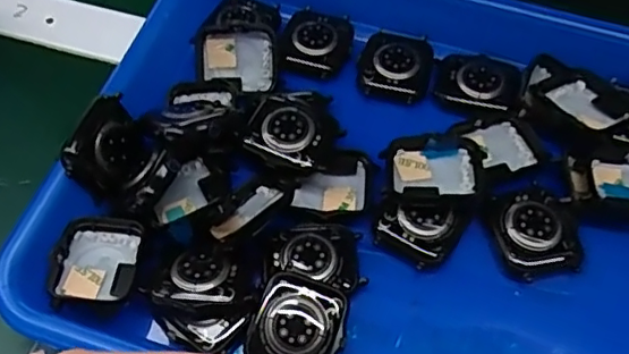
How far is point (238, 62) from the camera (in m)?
0.330
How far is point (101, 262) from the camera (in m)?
0.271
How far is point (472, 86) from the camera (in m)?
0.327
